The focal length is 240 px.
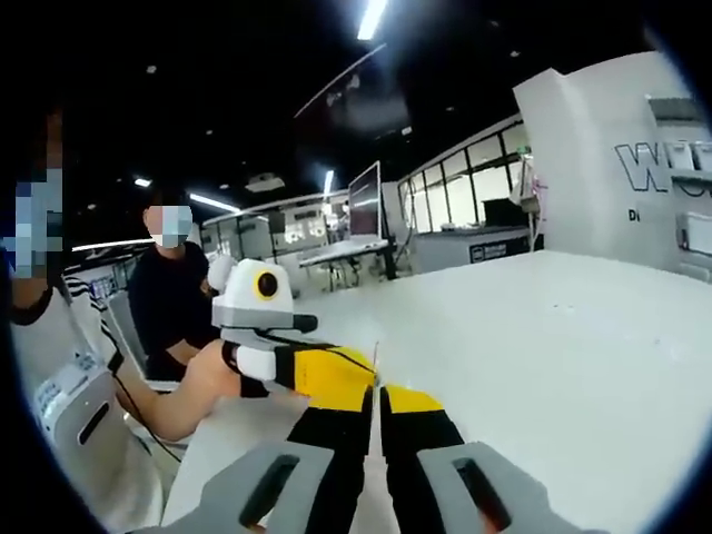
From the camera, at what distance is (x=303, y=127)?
0.84 m

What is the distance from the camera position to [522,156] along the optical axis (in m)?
2.85

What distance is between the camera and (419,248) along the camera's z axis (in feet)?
10.81

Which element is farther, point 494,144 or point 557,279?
point 494,144

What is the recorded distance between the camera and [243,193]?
4.68 metres

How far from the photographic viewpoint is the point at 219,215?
15.450 feet

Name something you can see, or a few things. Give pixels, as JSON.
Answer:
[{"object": "resealable bag", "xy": [376, 358]}]

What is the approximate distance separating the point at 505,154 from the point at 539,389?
14.326ft

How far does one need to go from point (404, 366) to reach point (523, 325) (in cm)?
21.7

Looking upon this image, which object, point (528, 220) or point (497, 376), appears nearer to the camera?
point (497, 376)

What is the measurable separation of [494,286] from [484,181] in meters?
4.29

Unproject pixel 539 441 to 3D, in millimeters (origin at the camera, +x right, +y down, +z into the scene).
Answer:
(143, 138, 124)

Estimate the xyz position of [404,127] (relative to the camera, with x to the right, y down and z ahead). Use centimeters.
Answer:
(9.0, -40.1, 52.5)

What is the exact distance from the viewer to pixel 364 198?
0.79 metres

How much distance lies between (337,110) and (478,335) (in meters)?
0.80

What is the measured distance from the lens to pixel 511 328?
1.077 feet

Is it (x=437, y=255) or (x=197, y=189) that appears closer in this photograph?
(x=437, y=255)

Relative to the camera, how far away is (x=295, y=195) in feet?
16.71
